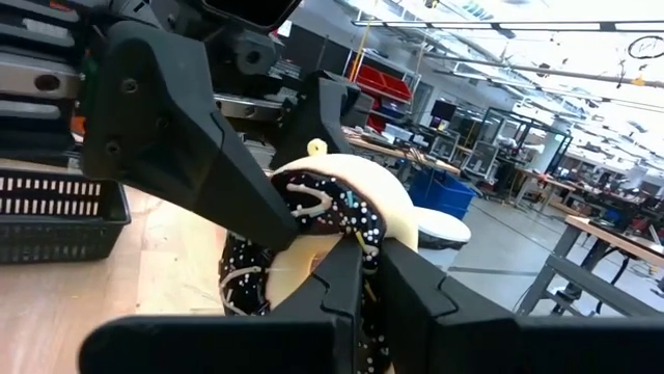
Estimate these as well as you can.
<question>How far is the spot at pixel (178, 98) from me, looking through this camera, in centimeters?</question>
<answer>About 10.5 centimeters.</answer>
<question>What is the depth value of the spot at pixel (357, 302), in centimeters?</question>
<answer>About 6.6 centimeters.</answer>
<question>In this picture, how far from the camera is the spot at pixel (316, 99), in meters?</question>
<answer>About 0.169 meters.</answer>
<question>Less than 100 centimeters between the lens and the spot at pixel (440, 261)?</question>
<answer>Nope.</answer>
